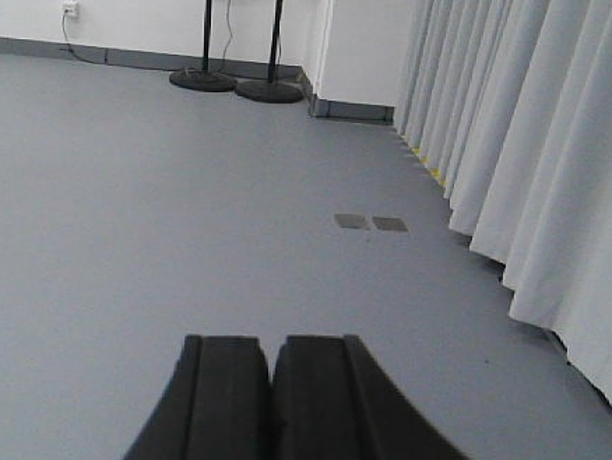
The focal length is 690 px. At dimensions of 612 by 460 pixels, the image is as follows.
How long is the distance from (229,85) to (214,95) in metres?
0.17

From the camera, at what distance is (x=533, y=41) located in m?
2.07

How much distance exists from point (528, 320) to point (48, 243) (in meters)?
1.37

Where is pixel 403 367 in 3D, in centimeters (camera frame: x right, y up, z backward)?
(23.3, -33.1, -170.0)

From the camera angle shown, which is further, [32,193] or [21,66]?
[21,66]

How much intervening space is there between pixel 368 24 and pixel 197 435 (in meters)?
3.51

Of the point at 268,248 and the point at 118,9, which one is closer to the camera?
the point at 268,248

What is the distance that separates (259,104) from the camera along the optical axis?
3.71m

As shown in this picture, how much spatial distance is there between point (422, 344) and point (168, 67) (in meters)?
2.90

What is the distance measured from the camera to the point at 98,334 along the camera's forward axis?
1.64m

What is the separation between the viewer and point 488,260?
2302 mm

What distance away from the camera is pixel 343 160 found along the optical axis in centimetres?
303.8

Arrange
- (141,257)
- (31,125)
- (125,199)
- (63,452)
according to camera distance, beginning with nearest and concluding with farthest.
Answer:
(63,452)
(141,257)
(125,199)
(31,125)

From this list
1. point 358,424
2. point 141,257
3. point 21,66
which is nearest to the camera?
point 358,424

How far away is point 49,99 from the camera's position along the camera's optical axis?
3312mm

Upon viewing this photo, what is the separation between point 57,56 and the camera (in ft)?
13.34

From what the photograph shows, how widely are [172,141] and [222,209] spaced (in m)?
0.71

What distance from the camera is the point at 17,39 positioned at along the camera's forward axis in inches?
157.41

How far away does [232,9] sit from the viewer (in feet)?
13.15

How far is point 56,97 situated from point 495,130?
2.19m

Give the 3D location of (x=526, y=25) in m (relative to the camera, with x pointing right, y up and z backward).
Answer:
(0.648, 0.604, -2.062)

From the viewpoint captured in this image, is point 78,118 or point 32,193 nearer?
point 32,193

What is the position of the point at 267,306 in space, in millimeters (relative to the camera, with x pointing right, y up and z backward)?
(-104, -207, -1863)
